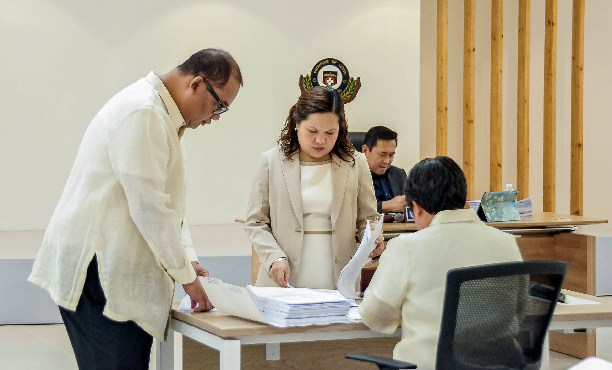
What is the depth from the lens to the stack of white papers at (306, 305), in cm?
458.6
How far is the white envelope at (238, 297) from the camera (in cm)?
454.6
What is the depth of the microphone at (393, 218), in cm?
653.8
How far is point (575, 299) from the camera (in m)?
4.875
